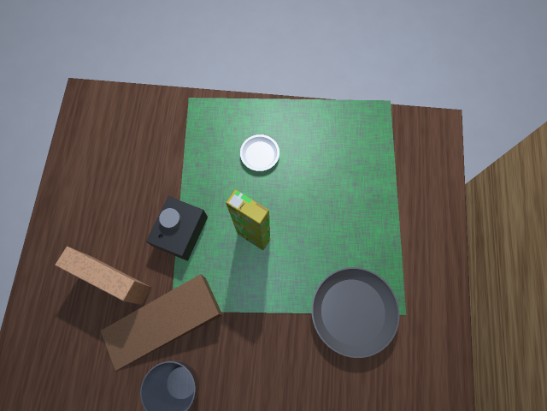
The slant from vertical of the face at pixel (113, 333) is 75°.
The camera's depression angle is 73°.
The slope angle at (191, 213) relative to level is 0°.
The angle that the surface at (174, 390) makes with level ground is 1°.
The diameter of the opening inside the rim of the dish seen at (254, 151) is 0.06 m.
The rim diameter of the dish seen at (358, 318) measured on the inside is 0.12 m.
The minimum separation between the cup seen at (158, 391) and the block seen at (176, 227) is 0.14 m.
